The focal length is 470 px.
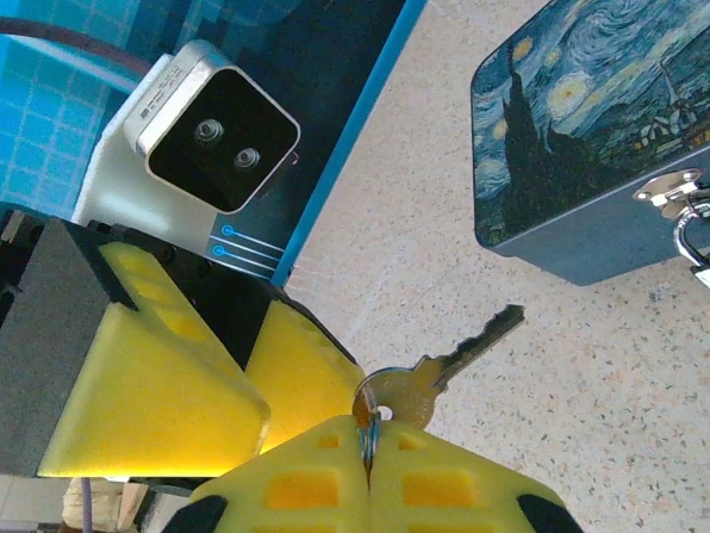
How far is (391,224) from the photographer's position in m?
0.47

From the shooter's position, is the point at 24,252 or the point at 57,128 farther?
the point at 57,128

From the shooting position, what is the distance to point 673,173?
162mm

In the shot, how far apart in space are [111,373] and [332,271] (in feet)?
1.54

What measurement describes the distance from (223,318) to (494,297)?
0.658ft

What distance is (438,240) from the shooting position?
0.39m

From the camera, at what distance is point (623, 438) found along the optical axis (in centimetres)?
21.3

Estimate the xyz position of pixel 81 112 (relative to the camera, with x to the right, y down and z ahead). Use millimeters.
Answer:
(-354, -199, 607)

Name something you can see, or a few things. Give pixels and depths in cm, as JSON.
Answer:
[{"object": "key", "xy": [455, 355], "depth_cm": 9.0}, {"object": "dark blue swirl box", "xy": [600, 123], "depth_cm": 18.9}]

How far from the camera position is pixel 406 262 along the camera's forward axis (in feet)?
1.39

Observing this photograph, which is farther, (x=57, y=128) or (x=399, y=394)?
(x=57, y=128)

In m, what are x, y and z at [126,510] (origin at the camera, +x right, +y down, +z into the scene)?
(-0.473, 0.507, 0.962)

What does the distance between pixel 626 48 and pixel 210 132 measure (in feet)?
0.56

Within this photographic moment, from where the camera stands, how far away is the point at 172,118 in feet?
0.46

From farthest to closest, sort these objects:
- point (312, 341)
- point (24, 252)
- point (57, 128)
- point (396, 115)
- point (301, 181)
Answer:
1. point (301, 181)
2. point (57, 128)
3. point (396, 115)
4. point (312, 341)
5. point (24, 252)

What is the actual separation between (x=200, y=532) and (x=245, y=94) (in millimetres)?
127

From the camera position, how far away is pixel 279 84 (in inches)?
26.12

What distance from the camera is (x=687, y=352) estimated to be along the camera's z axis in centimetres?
20.1
